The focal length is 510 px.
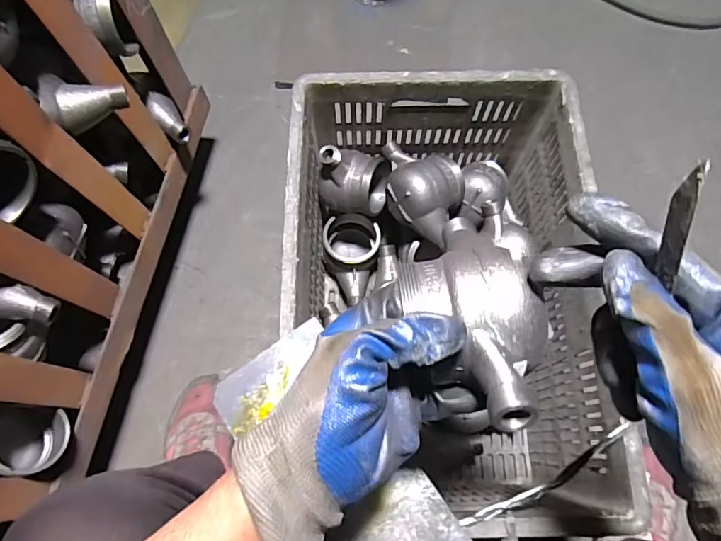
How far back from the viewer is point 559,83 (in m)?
0.57

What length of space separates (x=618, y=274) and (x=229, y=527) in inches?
8.36

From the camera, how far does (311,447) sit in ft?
0.79

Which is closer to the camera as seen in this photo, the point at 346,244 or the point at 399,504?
the point at 399,504

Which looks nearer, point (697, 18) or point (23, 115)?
point (23, 115)

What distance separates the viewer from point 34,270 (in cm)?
45.7

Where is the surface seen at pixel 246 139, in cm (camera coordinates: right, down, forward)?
(-18.9, -21.8, 84.7)

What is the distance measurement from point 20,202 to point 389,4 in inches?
28.22

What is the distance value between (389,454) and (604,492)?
0.33 meters

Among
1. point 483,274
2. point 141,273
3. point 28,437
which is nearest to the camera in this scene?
point 483,274

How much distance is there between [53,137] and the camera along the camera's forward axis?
1.502 ft

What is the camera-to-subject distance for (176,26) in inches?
34.57

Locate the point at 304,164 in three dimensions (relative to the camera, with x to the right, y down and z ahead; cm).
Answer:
(-6.0, -11.4, 54.8)

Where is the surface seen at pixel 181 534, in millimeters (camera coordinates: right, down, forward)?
(-84, 125, 241)

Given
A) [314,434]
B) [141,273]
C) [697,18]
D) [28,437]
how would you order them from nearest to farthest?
[314,434] < [28,437] < [141,273] < [697,18]

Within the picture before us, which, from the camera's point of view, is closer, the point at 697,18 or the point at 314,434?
the point at 314,434

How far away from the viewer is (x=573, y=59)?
873 millimetres

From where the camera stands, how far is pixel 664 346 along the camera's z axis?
21.7 cm

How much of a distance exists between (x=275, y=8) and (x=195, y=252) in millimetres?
469

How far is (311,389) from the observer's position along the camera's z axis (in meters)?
0.24

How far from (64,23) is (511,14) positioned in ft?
2.46

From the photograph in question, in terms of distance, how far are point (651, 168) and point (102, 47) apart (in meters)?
0.74

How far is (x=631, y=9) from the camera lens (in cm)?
91.9
